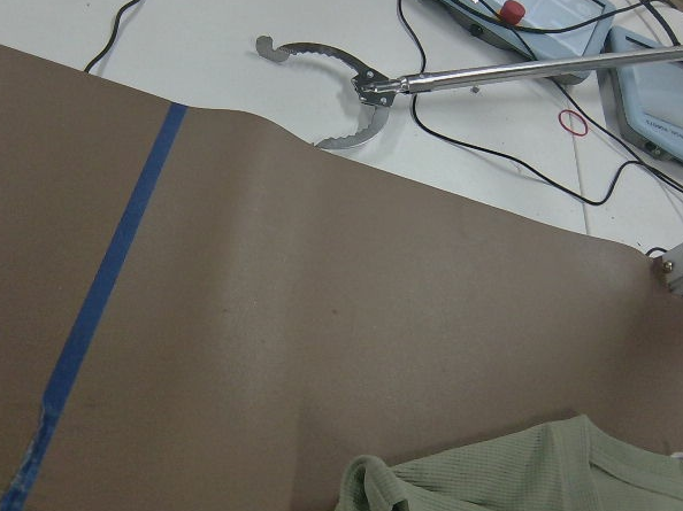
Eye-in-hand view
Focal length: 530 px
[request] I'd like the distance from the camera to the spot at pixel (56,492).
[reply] 218 mm
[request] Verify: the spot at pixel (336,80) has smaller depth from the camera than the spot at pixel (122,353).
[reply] No
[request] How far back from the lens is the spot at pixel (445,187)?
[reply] 536 mm
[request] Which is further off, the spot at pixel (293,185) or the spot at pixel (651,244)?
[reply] The spot at pixel (651,244)
